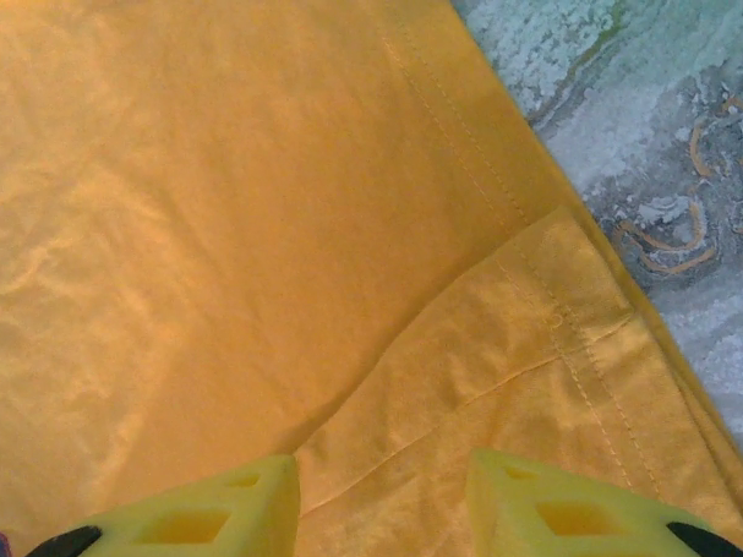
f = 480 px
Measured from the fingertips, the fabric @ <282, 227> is 0.104 meters away.
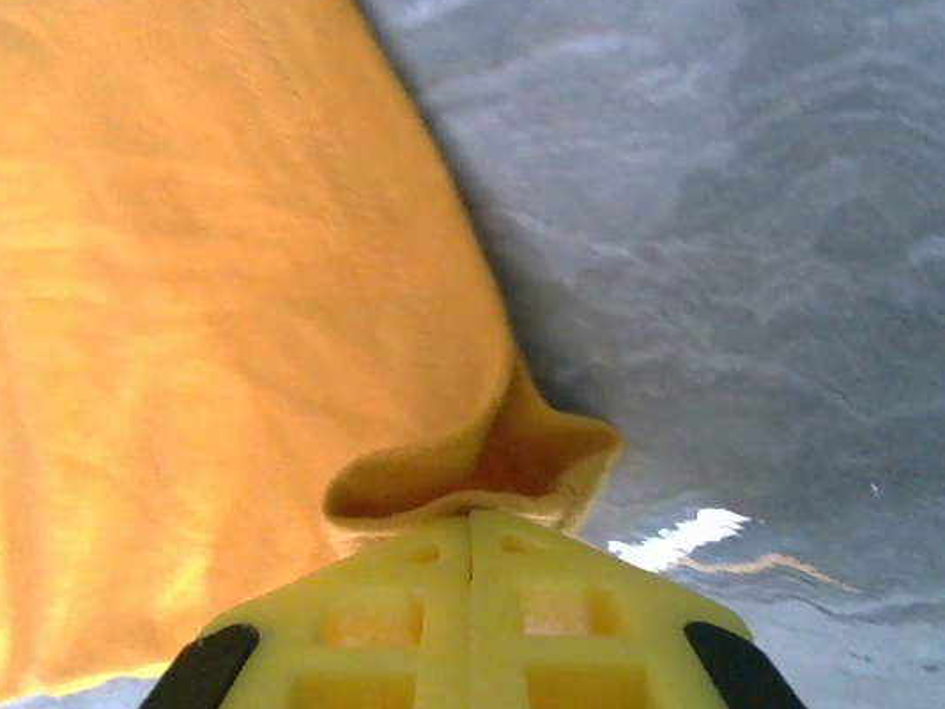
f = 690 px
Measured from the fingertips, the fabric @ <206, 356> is 0.066 meters away.
